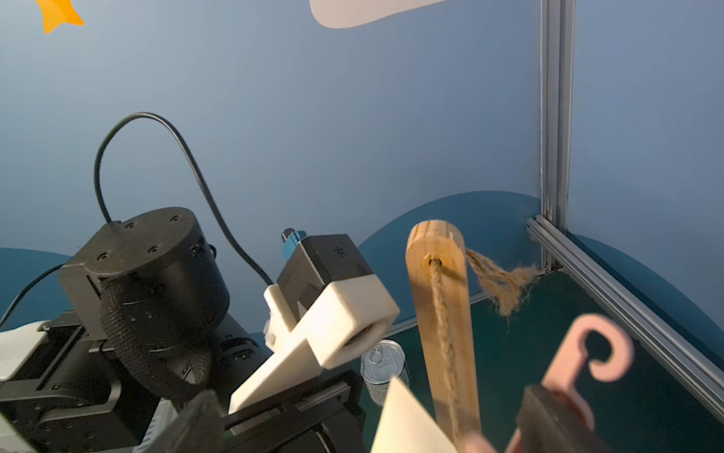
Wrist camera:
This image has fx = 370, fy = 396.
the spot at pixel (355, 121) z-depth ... 54 cm
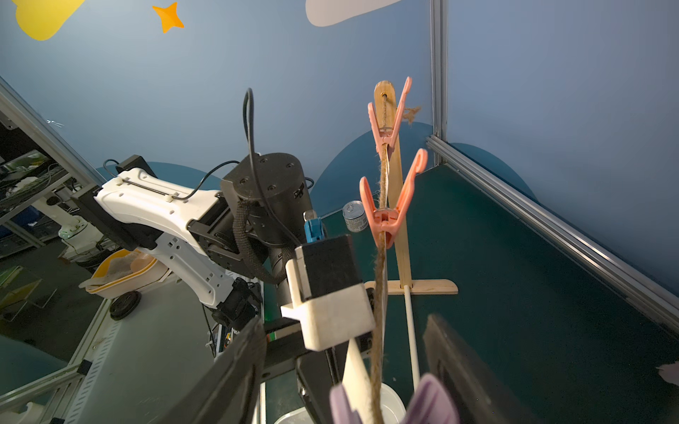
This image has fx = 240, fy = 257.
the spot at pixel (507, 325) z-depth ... 48 cm
